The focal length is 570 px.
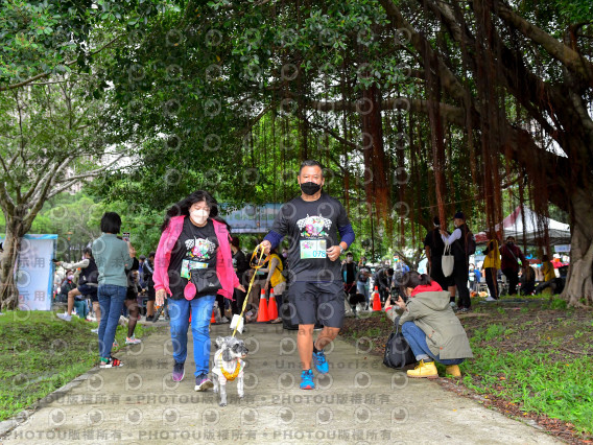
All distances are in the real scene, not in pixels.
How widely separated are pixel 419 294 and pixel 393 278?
54.0 ft

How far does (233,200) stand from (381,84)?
7464mm

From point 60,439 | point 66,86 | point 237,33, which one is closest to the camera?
point 60,439

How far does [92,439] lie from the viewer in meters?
3.30

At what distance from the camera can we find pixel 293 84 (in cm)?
994

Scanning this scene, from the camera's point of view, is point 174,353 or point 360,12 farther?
point 360,12

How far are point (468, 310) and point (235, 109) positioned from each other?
552 cm

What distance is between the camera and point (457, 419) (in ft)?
11.9

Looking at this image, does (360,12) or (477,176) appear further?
(477,176)

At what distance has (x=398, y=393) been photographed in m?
4.40

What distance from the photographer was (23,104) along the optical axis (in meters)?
15.6

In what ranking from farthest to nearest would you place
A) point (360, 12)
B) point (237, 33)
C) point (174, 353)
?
point (237, 33) > point (360, 12) > point (174, 353)

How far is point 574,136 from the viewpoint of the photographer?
8633 mm

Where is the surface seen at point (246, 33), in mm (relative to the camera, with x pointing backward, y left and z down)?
(-6437, 557, -2117)

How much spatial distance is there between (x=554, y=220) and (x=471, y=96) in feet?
30.8

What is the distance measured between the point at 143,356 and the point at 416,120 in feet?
19.8

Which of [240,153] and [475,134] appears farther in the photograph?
[240,153]

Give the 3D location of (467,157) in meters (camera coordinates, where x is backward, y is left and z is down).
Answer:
(-10.12, -3.01, -1.15)

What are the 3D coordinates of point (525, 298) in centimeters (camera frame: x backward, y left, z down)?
(-1204, -481, 159)

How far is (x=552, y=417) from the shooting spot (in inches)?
143

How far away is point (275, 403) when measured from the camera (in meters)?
4.11

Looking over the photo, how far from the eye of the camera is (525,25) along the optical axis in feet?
26.6

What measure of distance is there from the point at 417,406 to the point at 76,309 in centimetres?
1363
